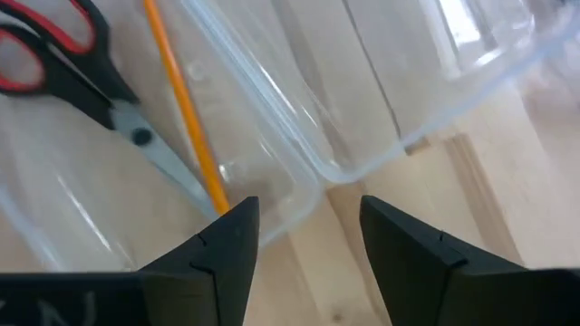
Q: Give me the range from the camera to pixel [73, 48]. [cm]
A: 16 centimetres from the camera.
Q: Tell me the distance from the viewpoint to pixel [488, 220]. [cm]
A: Looks like 19 centimetres.
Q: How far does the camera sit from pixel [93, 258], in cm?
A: The depth is 17 centimetres.
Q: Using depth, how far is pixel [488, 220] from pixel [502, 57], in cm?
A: They're about 11 centimetres apart.
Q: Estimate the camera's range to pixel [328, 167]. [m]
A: Maybe 0.18 metres.
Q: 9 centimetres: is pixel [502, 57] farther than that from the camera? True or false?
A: true
